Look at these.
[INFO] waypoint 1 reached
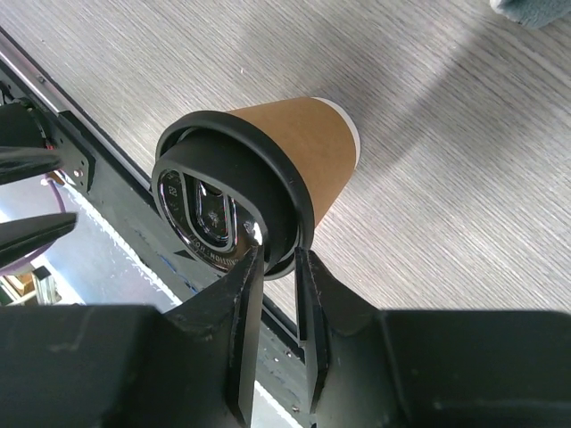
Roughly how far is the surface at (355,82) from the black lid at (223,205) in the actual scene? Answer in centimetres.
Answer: about 11.0 cm
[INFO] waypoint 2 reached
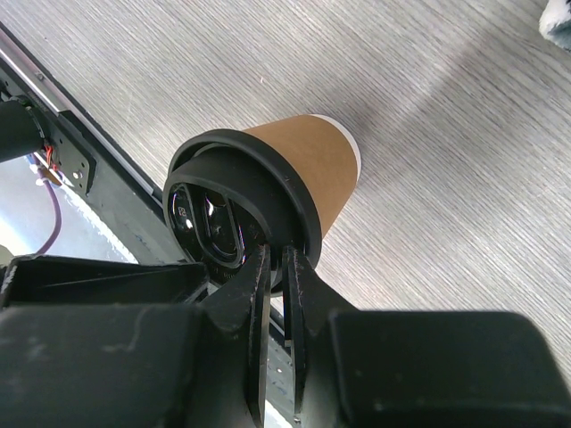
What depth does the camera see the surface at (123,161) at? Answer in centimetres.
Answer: about 38.0 cm
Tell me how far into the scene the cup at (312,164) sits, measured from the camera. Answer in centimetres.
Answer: about 15.6 cm
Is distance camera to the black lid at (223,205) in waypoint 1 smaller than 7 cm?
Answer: no
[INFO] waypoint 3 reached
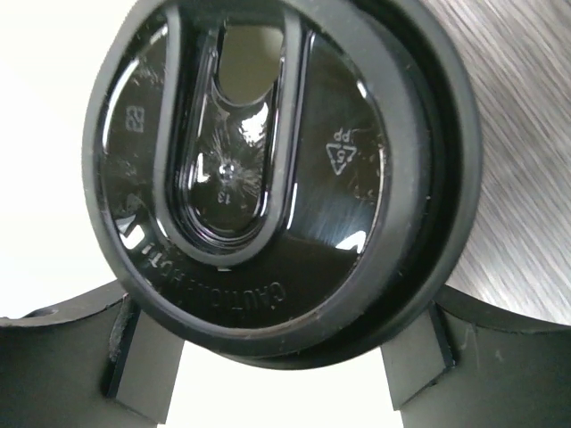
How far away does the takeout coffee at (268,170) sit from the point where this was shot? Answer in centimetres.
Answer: about 6.9 cm
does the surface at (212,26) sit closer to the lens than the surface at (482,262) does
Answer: yes
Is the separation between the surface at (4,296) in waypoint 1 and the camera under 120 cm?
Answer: no
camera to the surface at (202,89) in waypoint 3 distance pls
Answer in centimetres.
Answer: about 7.3 cm
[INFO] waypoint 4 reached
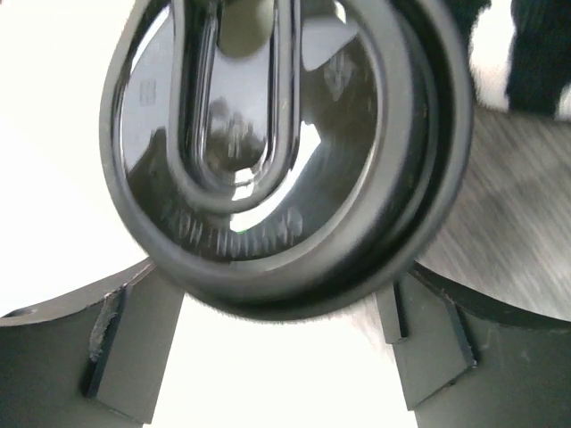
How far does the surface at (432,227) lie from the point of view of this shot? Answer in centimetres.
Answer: about 6.6 cm
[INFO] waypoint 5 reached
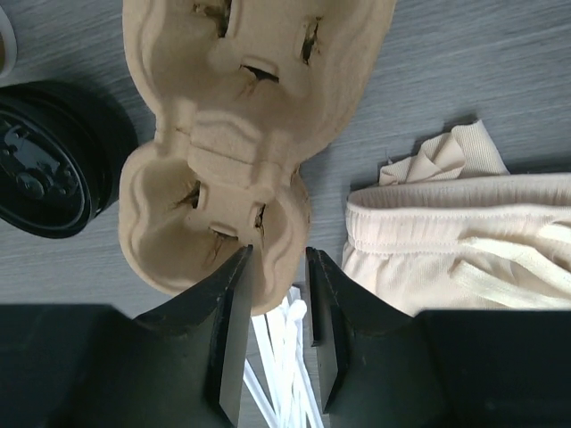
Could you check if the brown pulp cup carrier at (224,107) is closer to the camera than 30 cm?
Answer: yes
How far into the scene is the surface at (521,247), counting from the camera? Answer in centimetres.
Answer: about 19.7 cm
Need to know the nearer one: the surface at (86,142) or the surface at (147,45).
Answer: the surface at (147,45)
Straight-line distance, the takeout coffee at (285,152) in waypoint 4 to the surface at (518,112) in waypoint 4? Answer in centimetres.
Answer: about 11.2 cm
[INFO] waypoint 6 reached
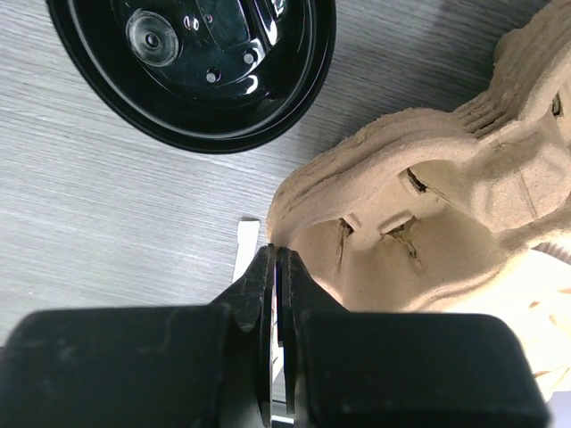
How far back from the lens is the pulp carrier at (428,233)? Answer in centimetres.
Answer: about 17.4 cm
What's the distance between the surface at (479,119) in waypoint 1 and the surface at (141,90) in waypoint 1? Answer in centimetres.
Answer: about 27.2 cm
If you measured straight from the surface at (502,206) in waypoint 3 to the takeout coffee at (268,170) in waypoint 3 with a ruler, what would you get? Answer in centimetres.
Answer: about 10.8 cm
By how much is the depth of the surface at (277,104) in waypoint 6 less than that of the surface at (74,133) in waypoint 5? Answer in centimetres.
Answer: 6.3 cm
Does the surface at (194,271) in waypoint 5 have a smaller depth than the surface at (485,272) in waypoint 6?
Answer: no
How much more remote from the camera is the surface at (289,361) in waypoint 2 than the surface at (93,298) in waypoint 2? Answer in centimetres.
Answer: about 22.2 cm
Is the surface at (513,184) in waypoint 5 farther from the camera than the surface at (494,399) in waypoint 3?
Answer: yes
